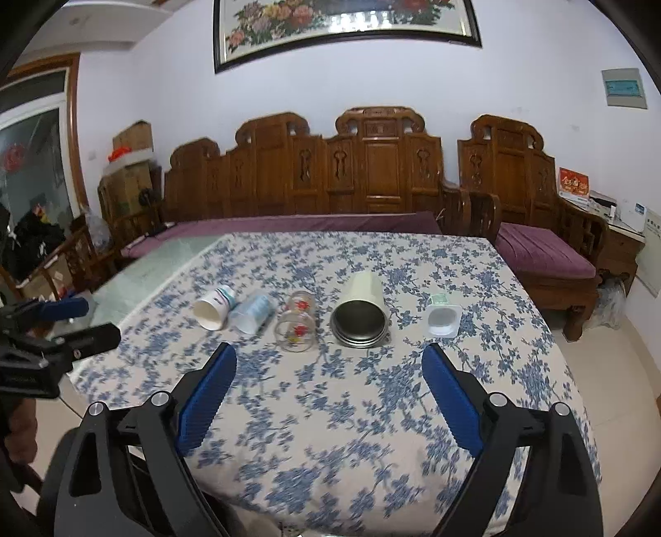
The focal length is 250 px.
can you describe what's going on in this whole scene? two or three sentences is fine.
a two-jawed gripper with blue pads is reaching toward a table covered in a blue and white floral cloth, with a few cups, a cream canister lying on its side and a small white container on it. behind it are a carved wooden sofa and a matching armchair with purple cushions, under a framed flower picture on a white wall. another gripper and part of a hand show at the left edge.
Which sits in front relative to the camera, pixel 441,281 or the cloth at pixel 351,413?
The cloth at pixel 351,413 is nearer the lens.
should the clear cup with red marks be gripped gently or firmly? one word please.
gently
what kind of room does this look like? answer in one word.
lounge
